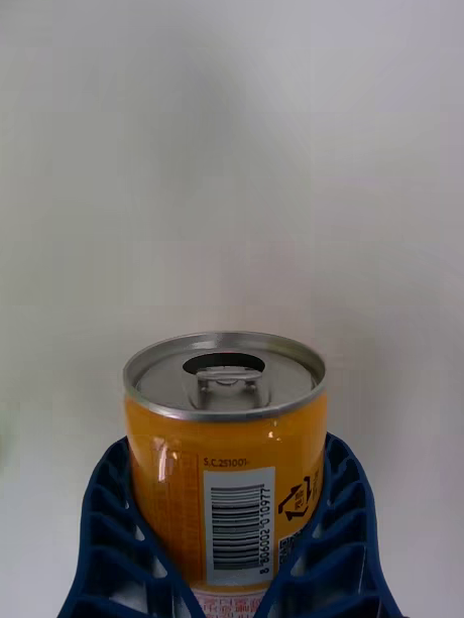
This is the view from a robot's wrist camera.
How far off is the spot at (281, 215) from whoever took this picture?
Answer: 6.1 inches
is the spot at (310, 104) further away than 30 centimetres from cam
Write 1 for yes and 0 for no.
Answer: 0
